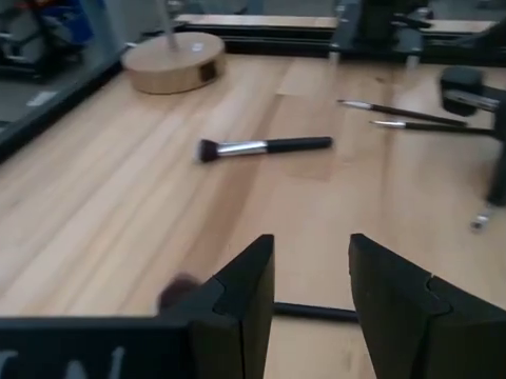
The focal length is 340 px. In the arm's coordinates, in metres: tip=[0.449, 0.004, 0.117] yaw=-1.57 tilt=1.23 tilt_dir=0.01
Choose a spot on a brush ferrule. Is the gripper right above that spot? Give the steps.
Brush ferrule: at (252, 146)
Spot straight below the gripper: below the image
Offset right in the image ≈ -0.042 m
Offset up in the image ≈ 0.216 m
Image right, in the arm's axes = (cos(yaw), sin(yaw)) = (cos(-1.57), sin(-1.57)) = (0.001, -1.000)
Image up, in the arm's axes = (-sin(yaw), cos(yaw)) = (1.000, 0.001)
Move = offset right × image right + offset up × image up = -0.042 × (0.001, -1.000) + 0.216 × (1.000, 0.001) = (0.216, 0.042) m
Target = tip + move = (0.449, 0.004) + (0.216, 0.042) = (0.665, 0.046) m
Distance to move = √(0.216² + 0.042²) = 0.220 m
Lined up (within 0.02 m)? 0.220 ≥ 0.02, so no
